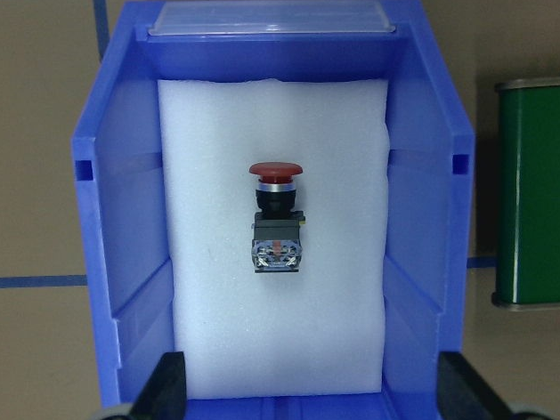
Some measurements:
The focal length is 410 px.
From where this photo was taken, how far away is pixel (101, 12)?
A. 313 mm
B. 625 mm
A
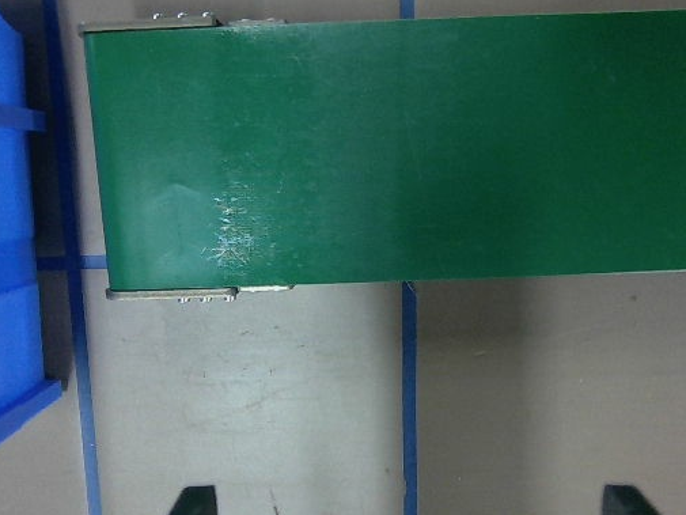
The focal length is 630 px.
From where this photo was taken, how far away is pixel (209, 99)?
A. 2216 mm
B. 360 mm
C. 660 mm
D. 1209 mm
B
